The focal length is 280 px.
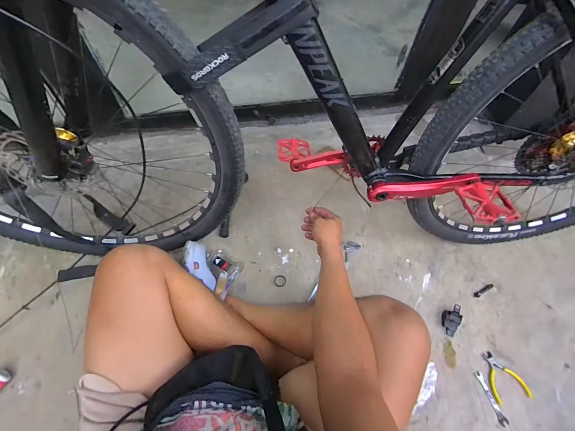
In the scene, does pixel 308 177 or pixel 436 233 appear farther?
pixel 308 177

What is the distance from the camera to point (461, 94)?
19.61 inches

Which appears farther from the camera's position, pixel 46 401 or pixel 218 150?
pixel 46 401

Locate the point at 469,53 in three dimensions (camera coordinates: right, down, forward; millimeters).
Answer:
(289, -257, 444)

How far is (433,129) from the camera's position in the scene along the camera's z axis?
55.6cm

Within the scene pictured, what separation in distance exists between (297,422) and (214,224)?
0.453 m

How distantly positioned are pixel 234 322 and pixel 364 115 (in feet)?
3.393

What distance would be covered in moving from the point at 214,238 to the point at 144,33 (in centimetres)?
60.1

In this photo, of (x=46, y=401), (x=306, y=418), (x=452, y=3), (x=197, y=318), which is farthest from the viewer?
(x=452, y=3)

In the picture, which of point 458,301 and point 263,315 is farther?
point 458,301

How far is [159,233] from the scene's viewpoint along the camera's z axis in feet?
2.573

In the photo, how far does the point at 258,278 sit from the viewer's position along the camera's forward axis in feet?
2.684

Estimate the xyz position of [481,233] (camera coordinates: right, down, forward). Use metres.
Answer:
(0.606, 0.056, 0.877)

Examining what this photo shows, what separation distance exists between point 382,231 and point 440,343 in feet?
1.145

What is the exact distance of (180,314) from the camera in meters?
0.571

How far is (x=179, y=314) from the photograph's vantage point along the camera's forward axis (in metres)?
0.570

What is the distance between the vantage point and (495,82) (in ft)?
1.530

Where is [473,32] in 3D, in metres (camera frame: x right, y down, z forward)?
(0.281, -0.277, 0.424)

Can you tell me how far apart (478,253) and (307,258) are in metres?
0.549

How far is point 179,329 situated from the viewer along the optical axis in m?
0.570

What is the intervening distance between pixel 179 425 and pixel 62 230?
555mm

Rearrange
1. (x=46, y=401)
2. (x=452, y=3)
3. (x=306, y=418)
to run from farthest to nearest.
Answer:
(x=452, y=3), (x=46, y=401), (x=306, y=418)

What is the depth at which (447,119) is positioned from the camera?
20.77 inches
